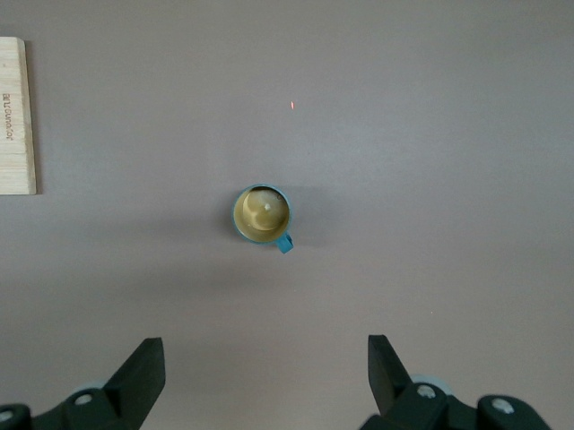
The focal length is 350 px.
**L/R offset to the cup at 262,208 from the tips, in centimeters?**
2.9 left

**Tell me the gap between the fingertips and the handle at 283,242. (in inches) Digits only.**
14.5

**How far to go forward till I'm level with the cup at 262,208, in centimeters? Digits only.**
40.5

